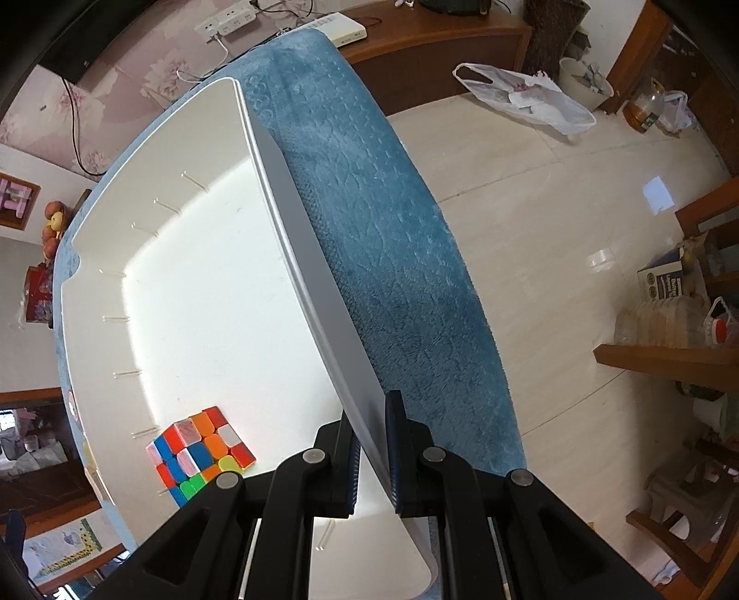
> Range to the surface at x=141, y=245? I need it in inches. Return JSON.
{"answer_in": 8.2}
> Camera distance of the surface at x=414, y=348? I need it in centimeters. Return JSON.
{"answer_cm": 16.9}
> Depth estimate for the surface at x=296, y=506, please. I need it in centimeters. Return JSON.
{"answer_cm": 5.6}
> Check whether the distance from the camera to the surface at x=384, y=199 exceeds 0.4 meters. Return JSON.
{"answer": false}
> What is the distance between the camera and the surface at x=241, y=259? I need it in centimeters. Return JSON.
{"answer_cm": 19.2}
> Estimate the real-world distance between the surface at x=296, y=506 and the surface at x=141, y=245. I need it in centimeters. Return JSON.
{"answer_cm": 29.5}
